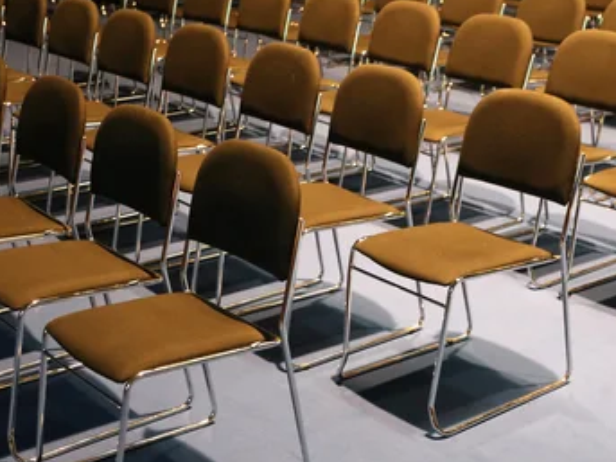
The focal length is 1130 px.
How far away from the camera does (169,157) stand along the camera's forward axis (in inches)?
140

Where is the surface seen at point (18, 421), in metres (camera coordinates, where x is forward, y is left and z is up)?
(3.65, 0.93, -0.61)

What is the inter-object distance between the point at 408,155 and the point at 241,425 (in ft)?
4.30

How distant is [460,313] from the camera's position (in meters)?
4.60

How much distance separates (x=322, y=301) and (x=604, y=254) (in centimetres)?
147

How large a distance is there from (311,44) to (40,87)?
110 inches

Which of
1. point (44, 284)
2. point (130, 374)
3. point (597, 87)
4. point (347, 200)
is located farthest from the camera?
point (597, 87)

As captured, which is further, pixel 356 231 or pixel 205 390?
pixel 356 231

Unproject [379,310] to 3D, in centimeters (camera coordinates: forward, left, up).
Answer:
(460, -29, -32)

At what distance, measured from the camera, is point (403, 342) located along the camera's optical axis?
432 centimetres

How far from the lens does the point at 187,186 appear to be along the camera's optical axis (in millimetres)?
4483

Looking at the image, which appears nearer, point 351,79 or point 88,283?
point 88,283

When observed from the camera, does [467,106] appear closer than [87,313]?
No

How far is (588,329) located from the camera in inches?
176

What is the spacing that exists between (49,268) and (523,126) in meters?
1.76

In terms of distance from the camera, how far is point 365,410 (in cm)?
379

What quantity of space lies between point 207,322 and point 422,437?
86 cm

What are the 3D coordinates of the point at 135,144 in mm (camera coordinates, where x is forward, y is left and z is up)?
(3701, 558, 279)

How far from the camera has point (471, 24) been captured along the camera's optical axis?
5.73m

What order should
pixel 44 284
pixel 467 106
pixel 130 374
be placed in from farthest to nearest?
pixel 467 106 > pixel 44 284 > pixel 130 374

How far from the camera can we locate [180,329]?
10.4 ft

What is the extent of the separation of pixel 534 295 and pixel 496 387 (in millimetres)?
903

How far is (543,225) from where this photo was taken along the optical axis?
560cm
